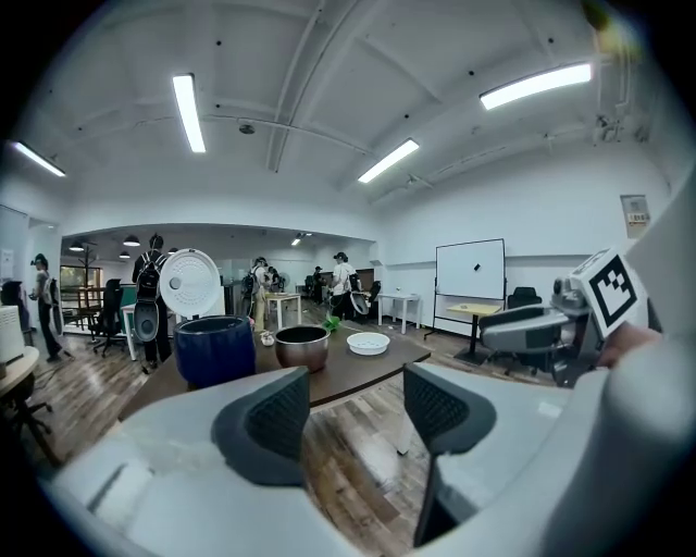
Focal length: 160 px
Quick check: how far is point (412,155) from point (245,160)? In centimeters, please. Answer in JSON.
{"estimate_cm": 321}
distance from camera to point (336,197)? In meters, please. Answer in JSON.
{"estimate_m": 3.60}
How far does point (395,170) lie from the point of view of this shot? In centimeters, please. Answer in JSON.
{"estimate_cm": 279}
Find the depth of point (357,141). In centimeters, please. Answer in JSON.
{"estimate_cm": 226}
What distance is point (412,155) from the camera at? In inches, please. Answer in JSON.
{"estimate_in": 92}
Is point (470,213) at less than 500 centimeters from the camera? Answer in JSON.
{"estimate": true}
